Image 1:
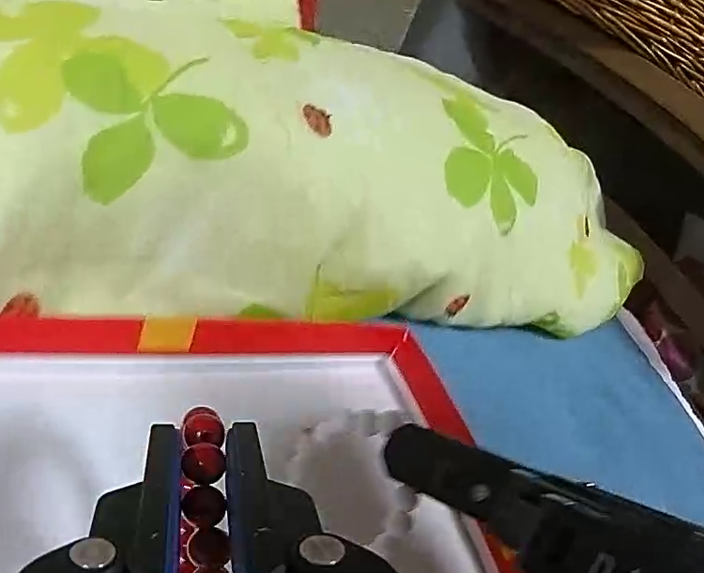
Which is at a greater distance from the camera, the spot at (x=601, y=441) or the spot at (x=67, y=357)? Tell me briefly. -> the spot at (x=601, y=441)
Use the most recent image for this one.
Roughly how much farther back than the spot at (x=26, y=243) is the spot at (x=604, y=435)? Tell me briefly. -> Just about 18.2 cm.
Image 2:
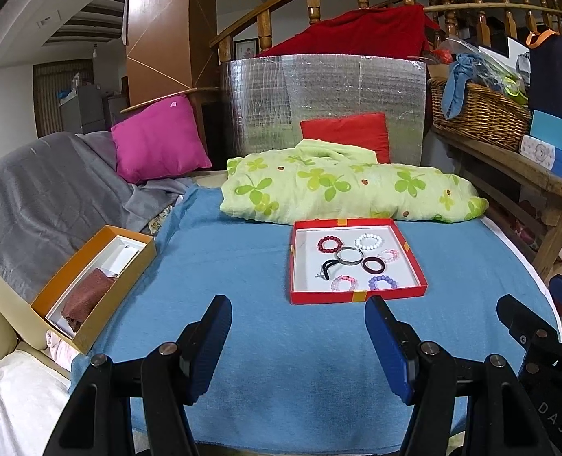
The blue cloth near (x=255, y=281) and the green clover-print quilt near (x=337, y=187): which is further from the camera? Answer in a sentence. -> My answer is the green clover-print quilt.
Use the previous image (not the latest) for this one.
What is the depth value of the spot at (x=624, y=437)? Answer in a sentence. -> It's about 41.8 cm away.
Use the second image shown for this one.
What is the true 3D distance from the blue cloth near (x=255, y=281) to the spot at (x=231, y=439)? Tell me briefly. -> Roughly 32.4 cm.
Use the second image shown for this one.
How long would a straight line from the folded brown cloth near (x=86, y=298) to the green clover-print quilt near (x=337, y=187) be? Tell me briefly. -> Roughly 69.0 cm in a straight line.
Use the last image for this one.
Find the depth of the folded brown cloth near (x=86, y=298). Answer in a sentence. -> The folded brown cloth near (x=86, y=298) sits about 42.0 cm away.
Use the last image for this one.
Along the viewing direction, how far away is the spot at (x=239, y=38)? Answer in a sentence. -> It's roughly 357.0 cm from the lens.
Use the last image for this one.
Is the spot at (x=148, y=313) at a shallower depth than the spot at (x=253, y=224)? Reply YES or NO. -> YES.
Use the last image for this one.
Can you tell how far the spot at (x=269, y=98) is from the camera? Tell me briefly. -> Around 111.9 cm.
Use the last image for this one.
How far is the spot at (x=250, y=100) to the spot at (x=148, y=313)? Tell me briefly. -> Somewhere around 106.4 cm.
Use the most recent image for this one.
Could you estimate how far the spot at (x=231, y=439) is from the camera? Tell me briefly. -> Close to 25.9 cm.
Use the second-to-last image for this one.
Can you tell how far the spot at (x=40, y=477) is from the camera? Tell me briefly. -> Looks like 19.0 cm.
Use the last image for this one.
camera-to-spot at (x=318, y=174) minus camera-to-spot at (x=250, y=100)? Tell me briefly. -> Approximately -44.2 cm.
